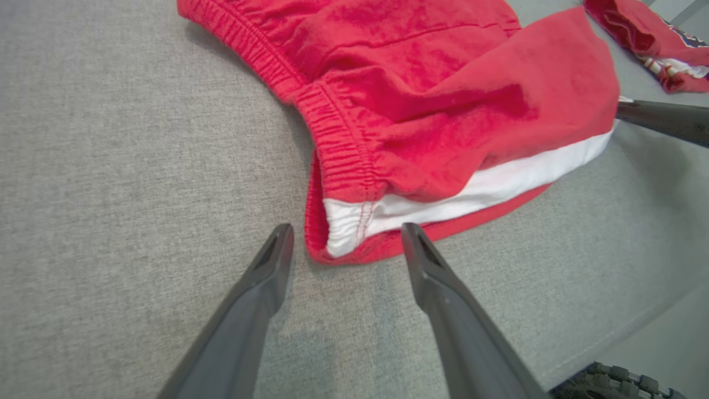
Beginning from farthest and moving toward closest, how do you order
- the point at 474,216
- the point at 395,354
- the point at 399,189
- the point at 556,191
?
the point at 556,191, the point at 474,216, the point at 395,354, the point at 399,189

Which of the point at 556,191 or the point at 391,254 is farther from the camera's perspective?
the point at 556,191

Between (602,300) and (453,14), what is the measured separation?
202 millimetres

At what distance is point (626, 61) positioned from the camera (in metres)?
0.29

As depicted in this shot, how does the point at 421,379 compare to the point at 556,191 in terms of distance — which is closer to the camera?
the point at 421,379

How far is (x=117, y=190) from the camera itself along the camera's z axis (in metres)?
0.11

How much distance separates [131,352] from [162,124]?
0.10 m

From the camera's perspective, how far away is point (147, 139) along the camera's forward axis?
0.12 meters

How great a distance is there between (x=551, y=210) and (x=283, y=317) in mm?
179

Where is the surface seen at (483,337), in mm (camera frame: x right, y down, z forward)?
(29, 29, 61)

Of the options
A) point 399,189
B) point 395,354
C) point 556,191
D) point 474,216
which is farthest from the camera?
point 556,191

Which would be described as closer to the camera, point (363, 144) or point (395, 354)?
point (363, 144)

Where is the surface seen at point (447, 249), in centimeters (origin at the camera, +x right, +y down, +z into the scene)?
(5.1, 2.2, 14.7)

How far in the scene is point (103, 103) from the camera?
4.98 inches

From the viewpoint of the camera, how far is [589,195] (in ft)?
0.64

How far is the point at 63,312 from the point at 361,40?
17.2 centimetres

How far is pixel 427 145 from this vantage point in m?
0.12

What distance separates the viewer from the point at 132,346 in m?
0.10

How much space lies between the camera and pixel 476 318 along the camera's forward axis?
6.5 centimetres

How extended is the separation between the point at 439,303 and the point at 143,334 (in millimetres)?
110

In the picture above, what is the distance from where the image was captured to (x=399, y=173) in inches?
3.90

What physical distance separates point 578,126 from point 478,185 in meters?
0.08

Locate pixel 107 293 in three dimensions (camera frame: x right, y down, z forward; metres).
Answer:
(-0.095, 0.033, 0.102)
